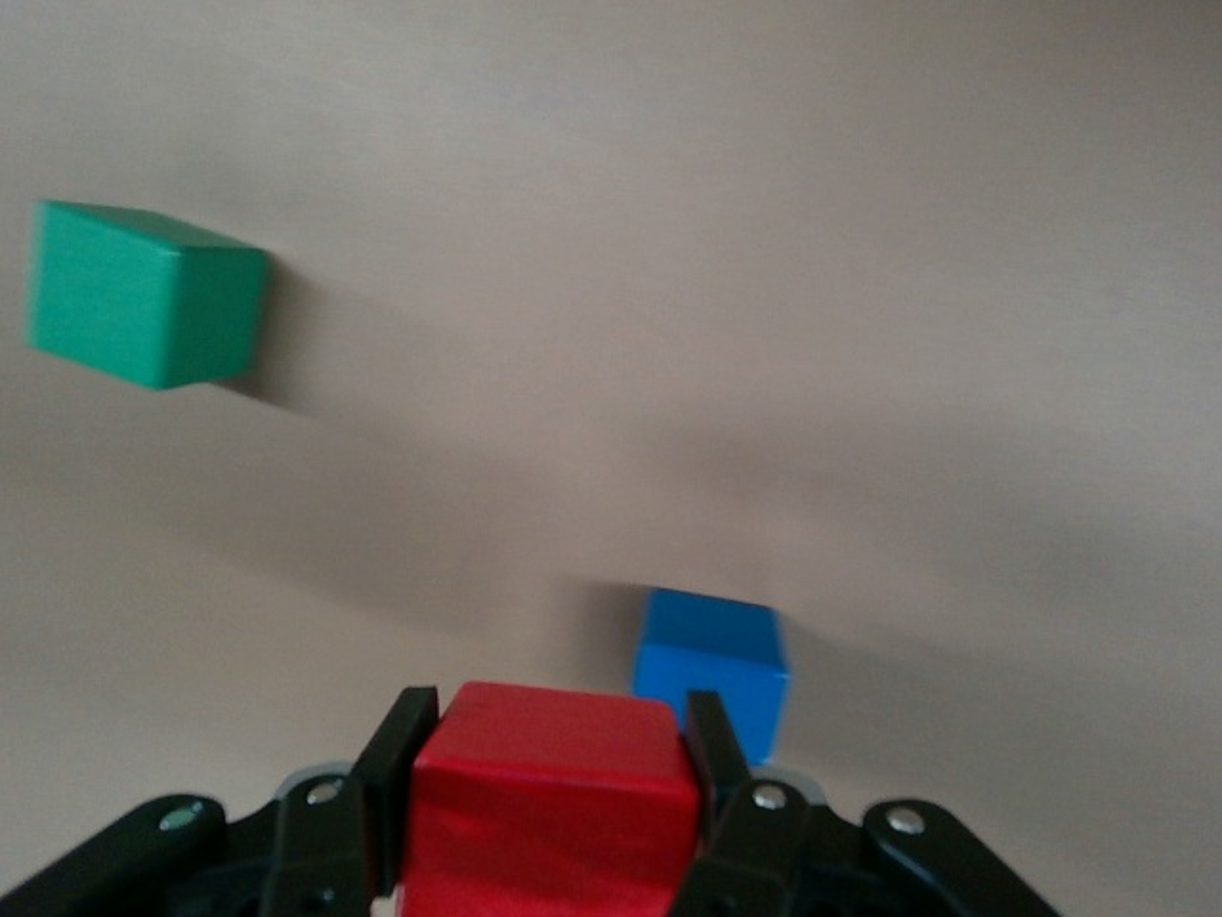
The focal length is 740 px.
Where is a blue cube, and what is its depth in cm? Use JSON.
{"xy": [711, 669], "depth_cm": 24.1}
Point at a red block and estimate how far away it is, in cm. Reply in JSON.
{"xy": [550, 791], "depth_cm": 13.0}
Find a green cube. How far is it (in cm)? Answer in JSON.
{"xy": [146, 291], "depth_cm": 23.1}
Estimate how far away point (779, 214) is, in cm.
25.2
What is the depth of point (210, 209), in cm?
27.3
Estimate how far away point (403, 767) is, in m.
0.132
